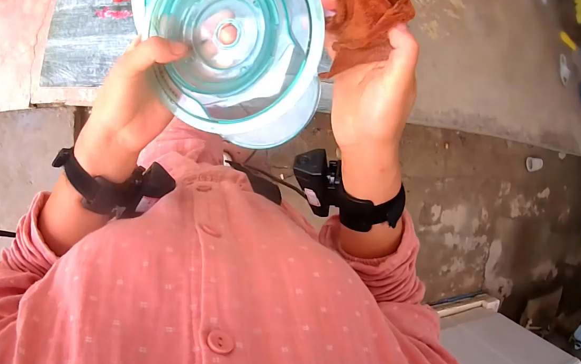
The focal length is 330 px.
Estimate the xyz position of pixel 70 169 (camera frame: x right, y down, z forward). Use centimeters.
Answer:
(-18.5, -1.2, 23.0)

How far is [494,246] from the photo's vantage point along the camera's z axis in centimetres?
172.1

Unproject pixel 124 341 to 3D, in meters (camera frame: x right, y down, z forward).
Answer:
(-0.085, 0.084, 0.139)

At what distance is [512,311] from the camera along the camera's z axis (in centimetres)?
180.1

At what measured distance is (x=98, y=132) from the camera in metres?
0.221

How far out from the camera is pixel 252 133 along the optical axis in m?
0.234

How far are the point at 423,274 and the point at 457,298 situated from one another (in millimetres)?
333

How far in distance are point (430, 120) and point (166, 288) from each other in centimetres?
139.7

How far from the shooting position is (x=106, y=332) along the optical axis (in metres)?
0.138

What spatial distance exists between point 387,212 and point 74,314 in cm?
24.0

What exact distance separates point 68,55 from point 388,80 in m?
0.590

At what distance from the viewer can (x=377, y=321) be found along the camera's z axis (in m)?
0.216

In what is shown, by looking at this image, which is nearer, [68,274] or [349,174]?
[68,274]

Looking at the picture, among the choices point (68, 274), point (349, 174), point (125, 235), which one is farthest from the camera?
point (349, 174)

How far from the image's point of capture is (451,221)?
1.565 metres

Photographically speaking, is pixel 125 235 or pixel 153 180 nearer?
pixel 125 235

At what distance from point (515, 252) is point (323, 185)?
220.3 cm

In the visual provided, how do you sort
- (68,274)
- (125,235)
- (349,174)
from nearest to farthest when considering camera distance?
1. (68,274)
2. (125,235)
3. (349,174)

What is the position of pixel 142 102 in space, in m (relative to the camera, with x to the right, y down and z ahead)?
(-0.116, -0.065, 0.234)

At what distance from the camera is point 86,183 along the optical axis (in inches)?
9.19

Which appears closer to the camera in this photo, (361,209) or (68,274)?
(68,274)

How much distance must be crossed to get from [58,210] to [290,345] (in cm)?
22.5

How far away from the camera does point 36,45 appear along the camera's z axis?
0.844m
